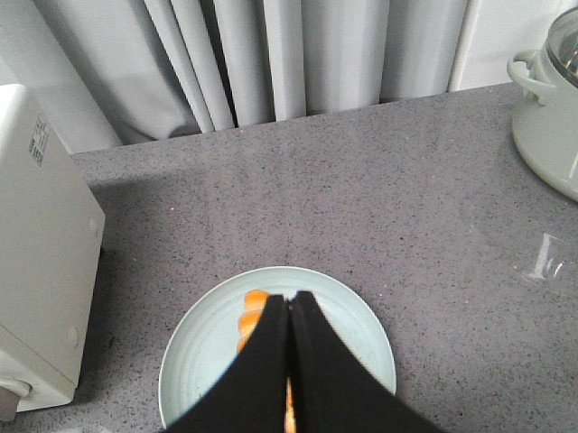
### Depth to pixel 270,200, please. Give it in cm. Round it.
Pixel 270,200 lies at roughly 55cm from the camera.

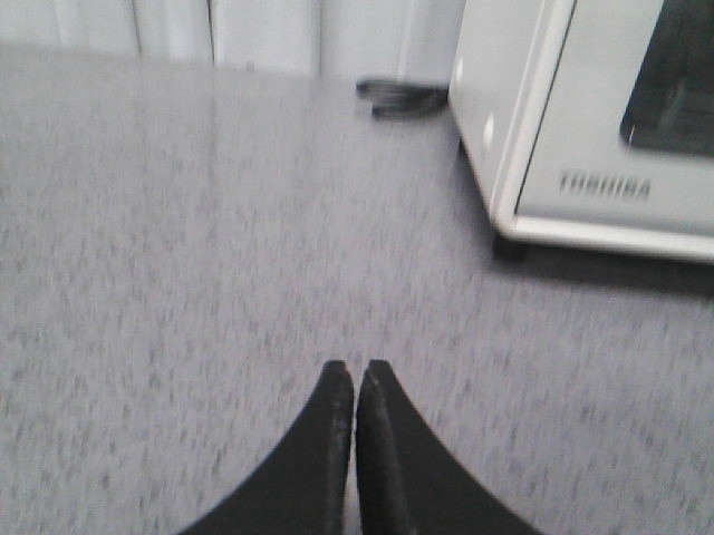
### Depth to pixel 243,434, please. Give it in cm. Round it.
Pixel 243,434 lies at roughly 18cm from the camera.

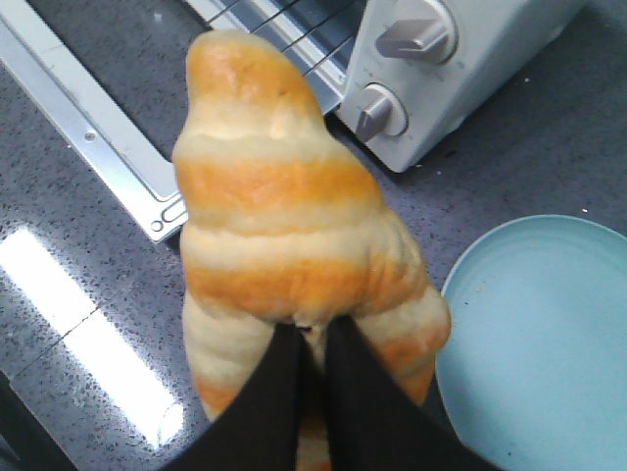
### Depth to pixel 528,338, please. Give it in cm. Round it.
Pixel 528,338 lies at roughly 35cm from the camera.

